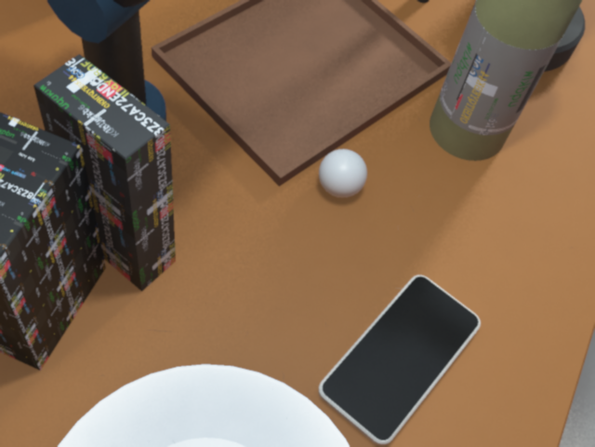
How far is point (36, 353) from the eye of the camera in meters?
0.583

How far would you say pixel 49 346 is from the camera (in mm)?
603

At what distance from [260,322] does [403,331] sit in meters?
0.116

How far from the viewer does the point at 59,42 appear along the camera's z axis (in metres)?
0.778

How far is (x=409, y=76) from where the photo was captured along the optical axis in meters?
0.801

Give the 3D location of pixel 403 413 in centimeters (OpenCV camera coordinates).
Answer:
(8.1, 14.6, 61.1)

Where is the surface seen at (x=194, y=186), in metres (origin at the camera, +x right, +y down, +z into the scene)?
(-0.091, -0.033, 0.708)

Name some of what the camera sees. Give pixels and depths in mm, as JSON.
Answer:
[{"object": "ball", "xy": [342, 173], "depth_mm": 685}, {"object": "box", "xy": [117, 165], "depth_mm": 508}]

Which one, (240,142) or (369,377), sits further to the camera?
(240,142)

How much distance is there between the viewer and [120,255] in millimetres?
625

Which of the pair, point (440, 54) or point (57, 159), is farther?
point (440, 54)

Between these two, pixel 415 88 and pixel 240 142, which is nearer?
pixel 240 142

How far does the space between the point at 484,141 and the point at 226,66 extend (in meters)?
0.259

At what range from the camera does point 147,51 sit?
78.4cm

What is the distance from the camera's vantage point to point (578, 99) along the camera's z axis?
81.5 cm

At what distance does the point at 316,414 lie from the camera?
23.18 inches

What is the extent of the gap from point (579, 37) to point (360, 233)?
12.87 inches

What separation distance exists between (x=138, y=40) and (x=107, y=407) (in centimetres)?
28.1
